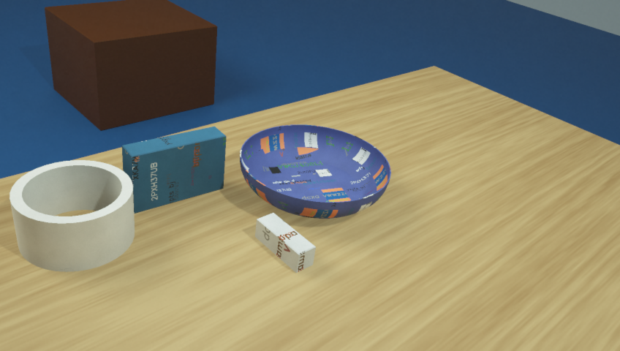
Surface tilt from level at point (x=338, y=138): 78°
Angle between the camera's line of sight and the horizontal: 31°
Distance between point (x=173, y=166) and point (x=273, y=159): 13.1 centimeters
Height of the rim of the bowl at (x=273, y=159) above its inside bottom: 3.3 centimeters
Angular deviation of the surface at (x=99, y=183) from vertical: 0°
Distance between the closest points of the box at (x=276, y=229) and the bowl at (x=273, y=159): 1.0 centimeters
